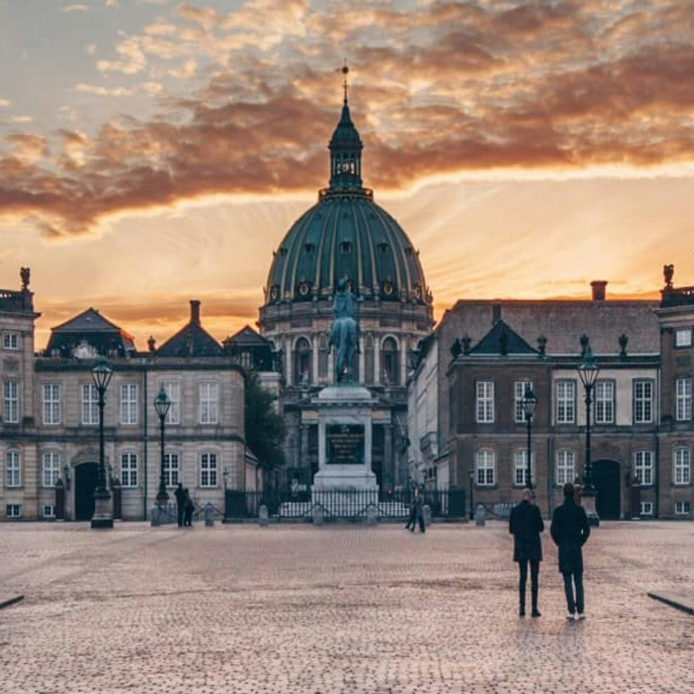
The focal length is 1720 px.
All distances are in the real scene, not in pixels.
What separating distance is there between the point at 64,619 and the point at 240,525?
43168 mm

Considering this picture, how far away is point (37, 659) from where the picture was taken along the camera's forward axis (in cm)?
1864

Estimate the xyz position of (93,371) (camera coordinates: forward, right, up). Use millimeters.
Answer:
(59281, -8734, -830)

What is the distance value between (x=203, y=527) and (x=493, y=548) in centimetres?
2313

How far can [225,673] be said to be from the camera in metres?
17.3

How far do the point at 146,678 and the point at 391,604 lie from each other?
827cm

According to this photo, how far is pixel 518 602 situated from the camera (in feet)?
81.8

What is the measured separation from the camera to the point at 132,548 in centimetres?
4291

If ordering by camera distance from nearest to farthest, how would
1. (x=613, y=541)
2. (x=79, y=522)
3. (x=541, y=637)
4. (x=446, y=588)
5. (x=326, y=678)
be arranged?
(x=326, y=678), (x=541, y=637), (x=446, y=588), (x=613, y=541), (x=79, y=522)

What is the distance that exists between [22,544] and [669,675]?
3199 cm

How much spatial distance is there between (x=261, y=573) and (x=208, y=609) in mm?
8074

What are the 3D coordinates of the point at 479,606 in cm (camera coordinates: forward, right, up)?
(2444, 189, -369)

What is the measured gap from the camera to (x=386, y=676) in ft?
55.7

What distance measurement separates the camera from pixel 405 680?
1669 cm

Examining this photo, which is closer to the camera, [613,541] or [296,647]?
[296,647]

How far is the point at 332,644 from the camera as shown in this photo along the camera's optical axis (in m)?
19.8

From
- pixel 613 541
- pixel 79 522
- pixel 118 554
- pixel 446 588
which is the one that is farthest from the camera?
pixel 79 522

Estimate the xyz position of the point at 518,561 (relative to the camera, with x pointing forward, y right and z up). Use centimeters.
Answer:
(2338, 233, -291)

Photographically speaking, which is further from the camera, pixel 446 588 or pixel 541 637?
pixel 446 588

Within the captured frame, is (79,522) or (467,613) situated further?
(79,522)

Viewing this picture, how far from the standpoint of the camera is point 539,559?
2323 cm

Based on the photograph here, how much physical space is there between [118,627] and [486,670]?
20.5 feet

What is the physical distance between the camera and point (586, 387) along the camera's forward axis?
5966 centimetres
